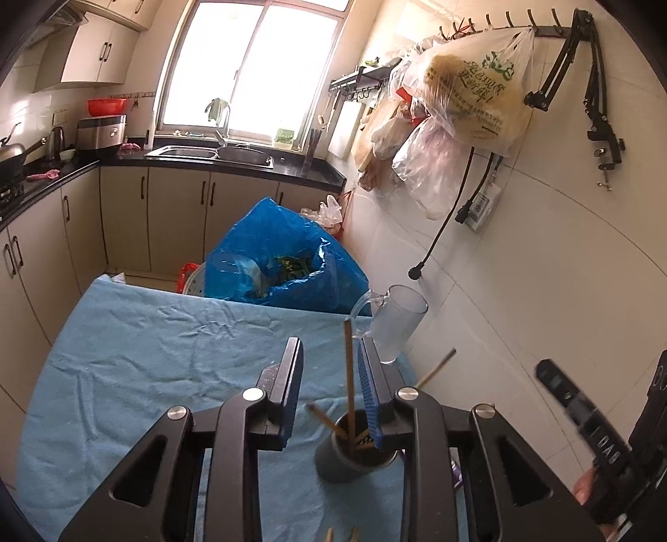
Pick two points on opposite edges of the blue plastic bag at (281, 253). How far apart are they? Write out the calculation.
Real size ≈ 40.3 cm
Opposite edges: (218, 245), (356, 263)
Apparent size = √((356 - 218)² + (263 - 245)²) = 139 px
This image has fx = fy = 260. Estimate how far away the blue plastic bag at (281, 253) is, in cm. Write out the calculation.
Depth = focal length × real size / apparent size = 260 × 40.3 / 139 = 75.4 cm
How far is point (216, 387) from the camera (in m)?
0.338
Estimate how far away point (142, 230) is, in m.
1.184
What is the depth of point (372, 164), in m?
0.884
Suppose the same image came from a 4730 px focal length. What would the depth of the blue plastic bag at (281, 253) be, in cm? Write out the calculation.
Depth = focal length × real size / apparent size = 4730 × 40.3 / 139 = 1371.4 cm
